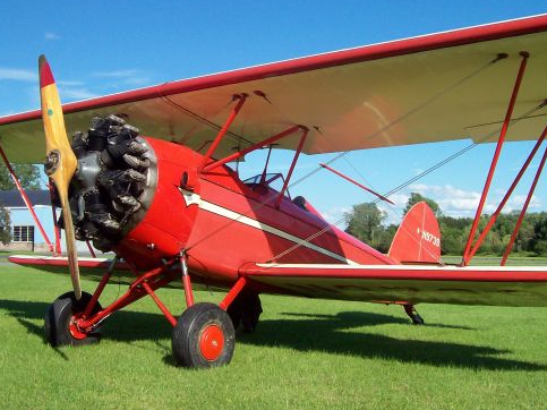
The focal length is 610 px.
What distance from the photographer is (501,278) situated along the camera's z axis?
5467 mm

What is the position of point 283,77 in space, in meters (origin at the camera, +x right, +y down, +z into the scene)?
(0.10, -1.29, 6.13)

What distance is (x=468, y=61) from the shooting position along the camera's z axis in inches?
225

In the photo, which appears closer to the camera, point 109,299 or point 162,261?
point 162,261

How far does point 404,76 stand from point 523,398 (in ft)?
10.2

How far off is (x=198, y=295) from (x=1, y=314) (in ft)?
16.8

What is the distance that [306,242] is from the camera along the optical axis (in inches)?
311

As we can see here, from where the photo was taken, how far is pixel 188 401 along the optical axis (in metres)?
4.45

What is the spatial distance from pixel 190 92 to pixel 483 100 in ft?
11.2

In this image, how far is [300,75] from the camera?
604 cm

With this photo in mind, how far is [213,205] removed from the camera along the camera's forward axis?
655cm

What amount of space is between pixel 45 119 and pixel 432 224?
25.6ft

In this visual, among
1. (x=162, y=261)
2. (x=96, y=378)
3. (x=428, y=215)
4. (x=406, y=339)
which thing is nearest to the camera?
(x=96, y=378)

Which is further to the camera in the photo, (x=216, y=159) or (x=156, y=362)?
(x=216, y=159)

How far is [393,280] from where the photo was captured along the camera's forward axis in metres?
6.01

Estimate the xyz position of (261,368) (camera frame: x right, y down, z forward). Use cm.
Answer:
(-12, 153, 573)

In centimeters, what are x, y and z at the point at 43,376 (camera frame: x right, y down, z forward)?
(-194, 145, 515)

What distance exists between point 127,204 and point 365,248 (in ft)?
15.1

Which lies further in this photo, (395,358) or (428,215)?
(428,215)

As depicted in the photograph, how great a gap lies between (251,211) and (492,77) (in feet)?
9.85

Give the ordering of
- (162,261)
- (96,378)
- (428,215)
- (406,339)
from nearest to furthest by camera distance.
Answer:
(96,378) → (162,261) → (406,339) → (428,215)

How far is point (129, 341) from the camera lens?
23.8 ft

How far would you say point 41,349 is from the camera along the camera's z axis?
21.1 feet
